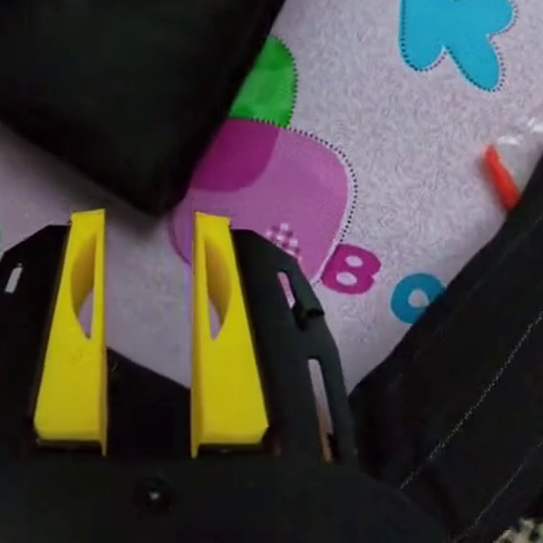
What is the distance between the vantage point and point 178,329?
300 mm

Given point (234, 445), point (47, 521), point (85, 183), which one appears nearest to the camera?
point (47, 521)

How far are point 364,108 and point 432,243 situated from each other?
0.337 ft

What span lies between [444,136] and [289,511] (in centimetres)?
23.7

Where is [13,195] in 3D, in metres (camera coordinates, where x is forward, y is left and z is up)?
(0.262, 0.230, 0.064)

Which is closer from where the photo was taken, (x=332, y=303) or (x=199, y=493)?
(x=199, y=493)

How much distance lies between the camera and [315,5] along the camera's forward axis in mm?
193

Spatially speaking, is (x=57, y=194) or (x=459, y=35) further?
(x=57, y=194)

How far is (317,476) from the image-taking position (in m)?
0.057

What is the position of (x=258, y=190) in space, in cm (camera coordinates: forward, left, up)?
(24.6, 0.8, 5.5)

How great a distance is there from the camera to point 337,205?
24.6 centimetres

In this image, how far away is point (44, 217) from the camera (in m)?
0.266

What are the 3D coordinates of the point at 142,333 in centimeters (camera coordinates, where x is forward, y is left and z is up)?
(30.6, 11.2, -5.8)

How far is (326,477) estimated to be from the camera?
5.8 cm

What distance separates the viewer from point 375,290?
0.884 feet

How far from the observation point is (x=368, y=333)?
0.284 metres

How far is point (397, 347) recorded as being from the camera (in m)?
0.283

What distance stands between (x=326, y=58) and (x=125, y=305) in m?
0.249

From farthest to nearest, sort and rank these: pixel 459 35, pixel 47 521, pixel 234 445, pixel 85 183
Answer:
1. pixel 85 183
2. pixel 459 35
3. pixel 234 445
4. pixel 47 521

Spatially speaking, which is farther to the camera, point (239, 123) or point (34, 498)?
point (239, 123)

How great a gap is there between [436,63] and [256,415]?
0.768ft

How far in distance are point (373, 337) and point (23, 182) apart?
0.321m

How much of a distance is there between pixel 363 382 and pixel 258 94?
9.27 inches
